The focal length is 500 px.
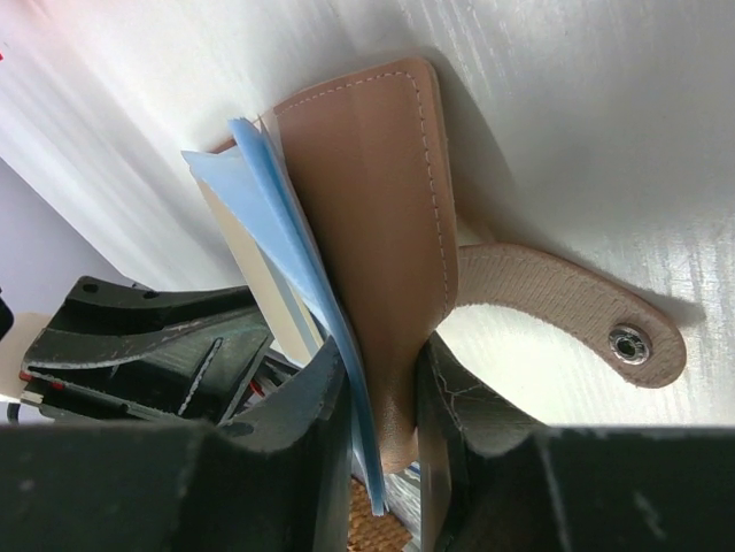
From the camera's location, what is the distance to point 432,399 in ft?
0.29

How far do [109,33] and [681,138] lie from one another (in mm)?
186

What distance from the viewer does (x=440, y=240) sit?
10.5 cm

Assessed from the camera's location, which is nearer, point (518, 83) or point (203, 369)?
point (518, 83)

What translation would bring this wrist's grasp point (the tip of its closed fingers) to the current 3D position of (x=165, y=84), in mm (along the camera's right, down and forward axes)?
(-77, -85, 30)

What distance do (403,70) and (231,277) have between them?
0.848ft

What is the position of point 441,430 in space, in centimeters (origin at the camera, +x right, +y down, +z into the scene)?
(1.1, 2.3, 7.3)

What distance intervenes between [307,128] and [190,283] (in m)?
0.37

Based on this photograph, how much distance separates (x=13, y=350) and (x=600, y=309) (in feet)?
0.93

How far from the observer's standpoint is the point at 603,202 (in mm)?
95

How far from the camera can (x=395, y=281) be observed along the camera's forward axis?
0.10m

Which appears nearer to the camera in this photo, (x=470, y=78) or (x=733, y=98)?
(x=733, y=98)

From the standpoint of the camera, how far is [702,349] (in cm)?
10.6

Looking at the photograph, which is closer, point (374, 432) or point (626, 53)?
point (626, 53)

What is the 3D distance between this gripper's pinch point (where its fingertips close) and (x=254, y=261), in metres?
0.06

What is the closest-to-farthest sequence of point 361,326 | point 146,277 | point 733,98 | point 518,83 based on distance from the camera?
point 733,98 < point 518,83 < point 361,326 < point 146,277

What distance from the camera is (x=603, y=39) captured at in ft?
0.24

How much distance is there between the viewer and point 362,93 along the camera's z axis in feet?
0.31

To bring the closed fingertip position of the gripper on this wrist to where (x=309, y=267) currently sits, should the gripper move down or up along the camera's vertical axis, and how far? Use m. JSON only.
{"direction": "up", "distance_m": 0.019}

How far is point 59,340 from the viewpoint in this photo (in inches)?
9.95

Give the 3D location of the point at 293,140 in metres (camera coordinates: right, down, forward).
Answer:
(-0.015, -0.028, 0.103)

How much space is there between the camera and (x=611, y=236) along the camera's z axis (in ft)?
0.33

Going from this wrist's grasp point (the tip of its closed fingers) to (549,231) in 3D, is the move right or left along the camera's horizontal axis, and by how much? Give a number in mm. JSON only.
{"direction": "right", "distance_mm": 36}

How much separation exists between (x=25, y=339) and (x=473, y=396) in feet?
0.89

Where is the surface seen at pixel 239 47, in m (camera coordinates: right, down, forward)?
(-0.034, -0.061, 0.134)

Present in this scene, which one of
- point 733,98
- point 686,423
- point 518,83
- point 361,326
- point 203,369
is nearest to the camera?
point 733,98

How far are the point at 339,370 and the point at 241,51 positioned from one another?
90mm
